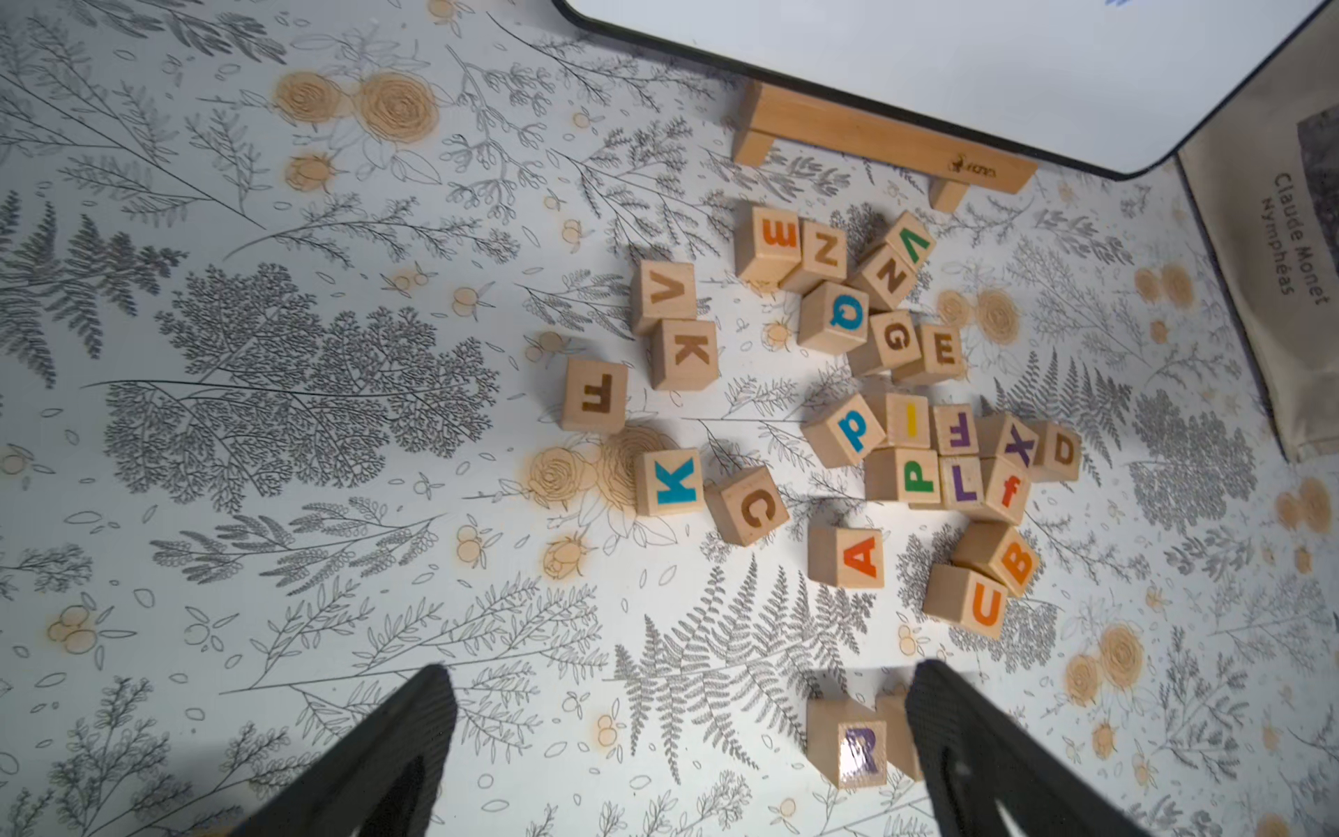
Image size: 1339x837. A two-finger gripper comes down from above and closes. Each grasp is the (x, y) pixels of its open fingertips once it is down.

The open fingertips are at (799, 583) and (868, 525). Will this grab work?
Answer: Yes

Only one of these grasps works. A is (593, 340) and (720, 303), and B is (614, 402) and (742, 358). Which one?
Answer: A

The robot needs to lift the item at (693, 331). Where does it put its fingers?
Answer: [[599, 340], [728, 331]]

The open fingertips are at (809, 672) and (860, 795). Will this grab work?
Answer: Yes

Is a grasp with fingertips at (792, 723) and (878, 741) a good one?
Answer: Yes

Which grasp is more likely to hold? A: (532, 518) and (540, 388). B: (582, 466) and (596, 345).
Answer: B

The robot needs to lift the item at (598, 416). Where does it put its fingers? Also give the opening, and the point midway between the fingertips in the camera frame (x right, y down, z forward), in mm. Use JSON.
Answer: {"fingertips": [[540, 398], [639, 409]], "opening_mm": 52, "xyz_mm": [-45, -6, 248]}

